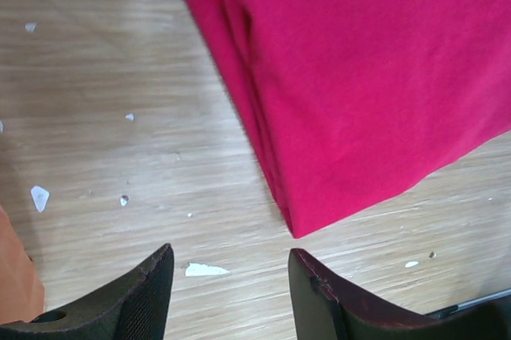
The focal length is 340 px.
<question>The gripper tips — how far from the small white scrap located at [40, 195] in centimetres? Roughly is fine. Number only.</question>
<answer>13</answer>
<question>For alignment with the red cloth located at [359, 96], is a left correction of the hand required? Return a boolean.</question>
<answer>False</answer>
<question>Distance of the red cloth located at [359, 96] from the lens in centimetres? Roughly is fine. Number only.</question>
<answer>22</answer>
